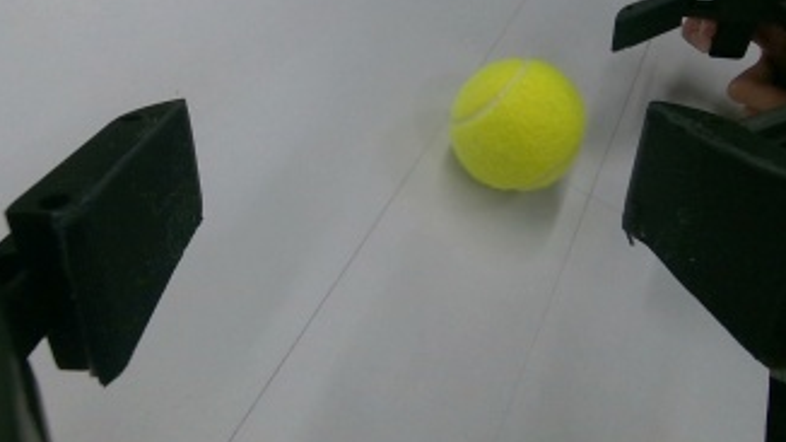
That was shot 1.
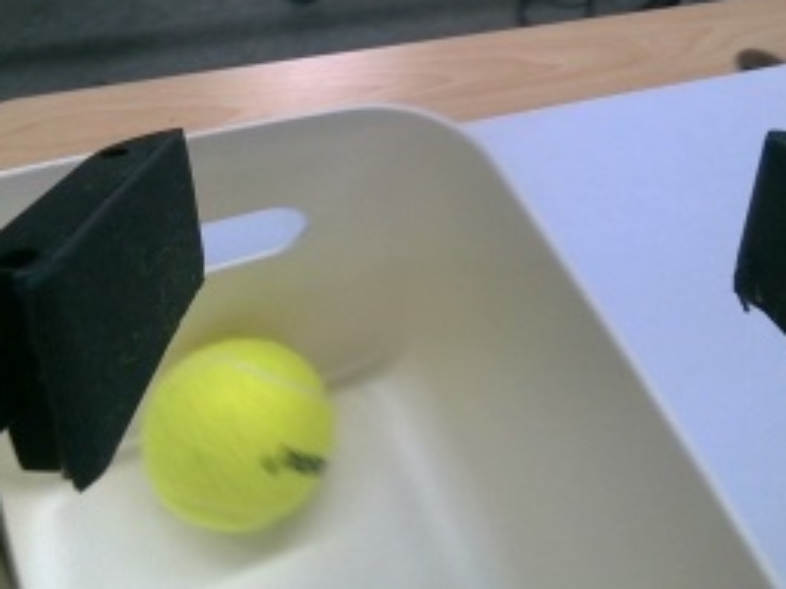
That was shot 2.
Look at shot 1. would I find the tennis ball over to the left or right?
right
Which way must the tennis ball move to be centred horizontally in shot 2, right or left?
right
